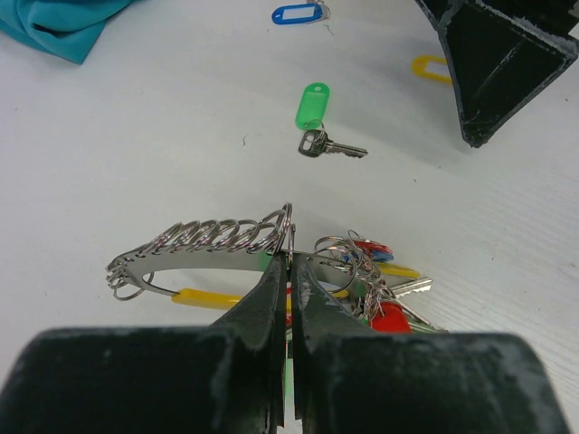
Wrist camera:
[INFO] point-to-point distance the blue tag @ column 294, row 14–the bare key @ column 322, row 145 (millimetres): 152
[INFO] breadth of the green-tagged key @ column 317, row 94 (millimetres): 21
